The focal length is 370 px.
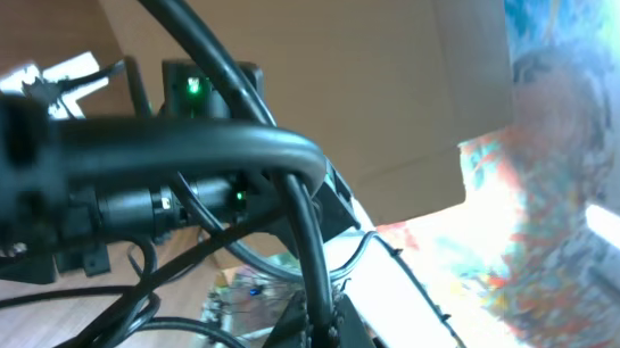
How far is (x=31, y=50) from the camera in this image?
0.54 meters

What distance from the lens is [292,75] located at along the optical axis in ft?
2.55

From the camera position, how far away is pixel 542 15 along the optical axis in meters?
1.90

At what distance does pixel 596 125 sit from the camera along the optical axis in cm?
205.8

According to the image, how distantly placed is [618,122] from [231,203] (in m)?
2.55

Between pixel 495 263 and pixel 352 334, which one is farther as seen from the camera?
pixel 495 263

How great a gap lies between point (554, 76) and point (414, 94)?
1.71 meters

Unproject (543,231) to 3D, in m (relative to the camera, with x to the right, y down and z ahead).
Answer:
(1.514, 0.373, 2.319)

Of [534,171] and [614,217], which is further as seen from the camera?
[534,171]

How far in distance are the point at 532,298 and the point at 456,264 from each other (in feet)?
2.03

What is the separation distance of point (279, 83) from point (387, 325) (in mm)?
583

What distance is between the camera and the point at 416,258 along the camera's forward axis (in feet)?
8.08

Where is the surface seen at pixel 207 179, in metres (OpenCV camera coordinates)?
(-0.074, 0.004, 0.271)

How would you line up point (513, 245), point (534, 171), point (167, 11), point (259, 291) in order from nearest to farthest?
point (167, 11) → point (534, 171) → point (513, 245) → point (259, 291)

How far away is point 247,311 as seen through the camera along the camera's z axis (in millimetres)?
2740

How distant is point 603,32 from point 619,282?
1569 mm

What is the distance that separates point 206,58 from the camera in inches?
2.90

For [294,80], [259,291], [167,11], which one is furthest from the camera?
[259,291]

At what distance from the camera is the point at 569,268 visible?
2.39 meters

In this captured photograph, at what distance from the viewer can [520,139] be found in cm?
213.3

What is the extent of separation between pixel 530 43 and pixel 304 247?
7.688 feet

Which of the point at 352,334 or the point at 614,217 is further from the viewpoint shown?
the point at 614,217

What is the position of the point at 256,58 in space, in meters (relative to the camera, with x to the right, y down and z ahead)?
(-0.110, -0.239, 0.770)
